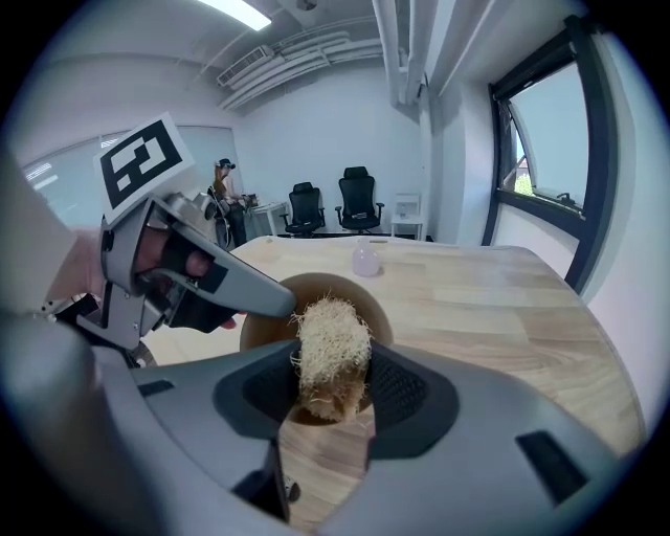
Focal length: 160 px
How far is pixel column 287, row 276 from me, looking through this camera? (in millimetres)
455 millimetres.
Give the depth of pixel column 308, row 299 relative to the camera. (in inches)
5.3 inches.
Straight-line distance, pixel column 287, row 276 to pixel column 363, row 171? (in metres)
2.191 metres.
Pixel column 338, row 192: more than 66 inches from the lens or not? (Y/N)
Y.
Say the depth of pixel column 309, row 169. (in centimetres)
227.4 centimetres.
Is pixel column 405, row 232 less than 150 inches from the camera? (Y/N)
Y.
